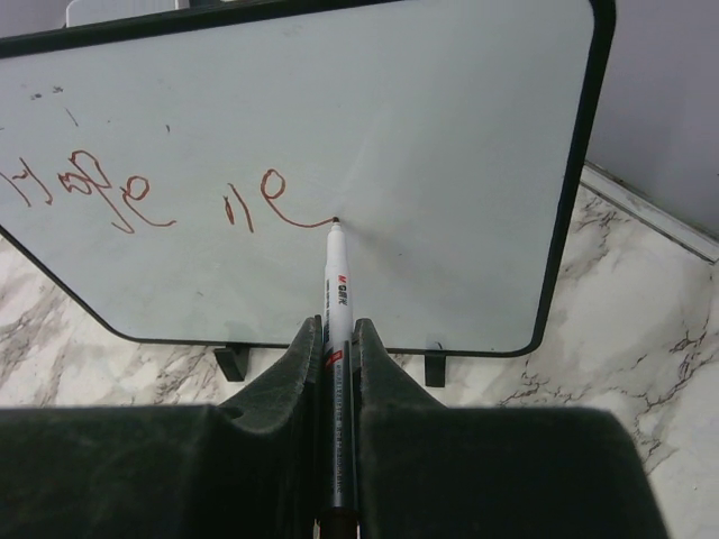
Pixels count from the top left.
1. From this vantage point, how far off is the point at x=21, y=262? Use metres. Digits only.
0.402
2. How far off is the point at x=21, y=262 from the point at x=574, y=158? Use metres. Digits only.
0.463
3. Is the point at x=336, y=299 or the point at x=658, y=116 the nearer one?
point at x=336, y=299
